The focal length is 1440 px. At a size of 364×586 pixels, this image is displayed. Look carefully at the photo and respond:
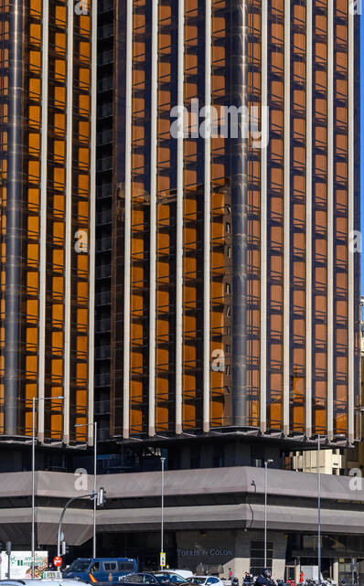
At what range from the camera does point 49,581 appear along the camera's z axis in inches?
1012

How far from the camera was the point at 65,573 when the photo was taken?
61109mm

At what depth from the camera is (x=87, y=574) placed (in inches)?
2385

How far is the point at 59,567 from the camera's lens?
267 ft
